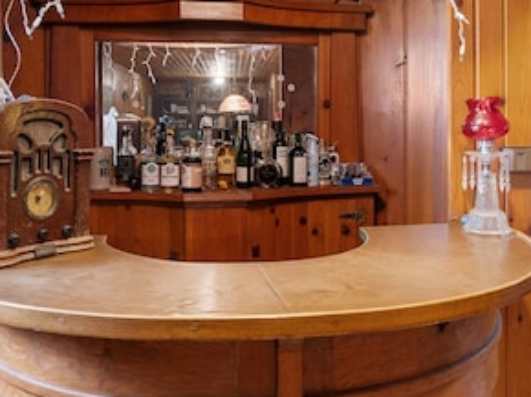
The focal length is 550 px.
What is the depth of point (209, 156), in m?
2.758
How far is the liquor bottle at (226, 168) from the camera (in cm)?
269.4
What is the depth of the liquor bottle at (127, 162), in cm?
270.3
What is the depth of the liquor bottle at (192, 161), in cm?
255.1
